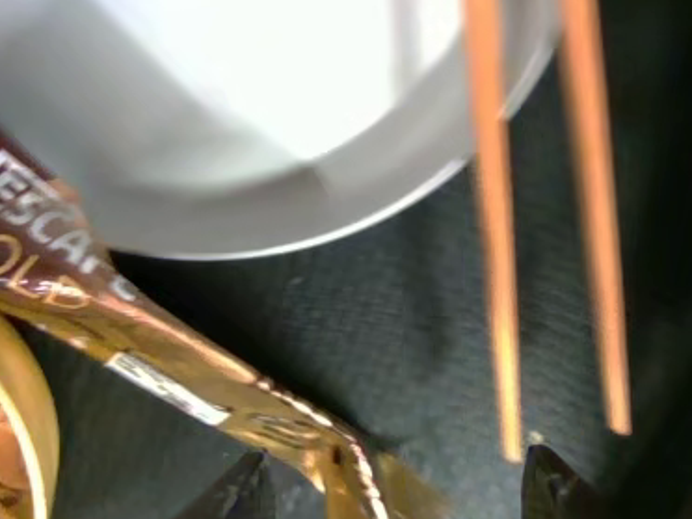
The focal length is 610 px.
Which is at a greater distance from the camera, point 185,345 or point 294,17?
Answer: point 294,17
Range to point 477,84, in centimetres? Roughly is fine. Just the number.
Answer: 15
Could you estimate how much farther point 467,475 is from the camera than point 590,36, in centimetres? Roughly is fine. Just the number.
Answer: 4
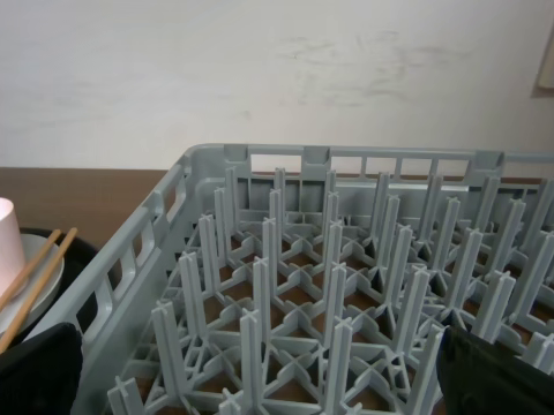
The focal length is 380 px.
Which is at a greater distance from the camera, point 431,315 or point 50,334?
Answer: point 431,315
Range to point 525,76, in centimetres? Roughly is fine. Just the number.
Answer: 54
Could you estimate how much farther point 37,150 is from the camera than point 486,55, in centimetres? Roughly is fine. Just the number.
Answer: 11
